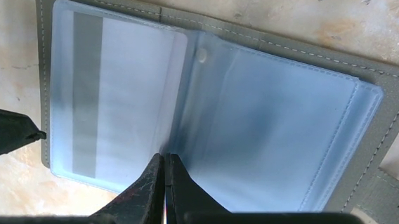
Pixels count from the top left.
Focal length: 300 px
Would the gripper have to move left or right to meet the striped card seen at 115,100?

Left.

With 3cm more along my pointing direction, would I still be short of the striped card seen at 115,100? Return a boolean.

False

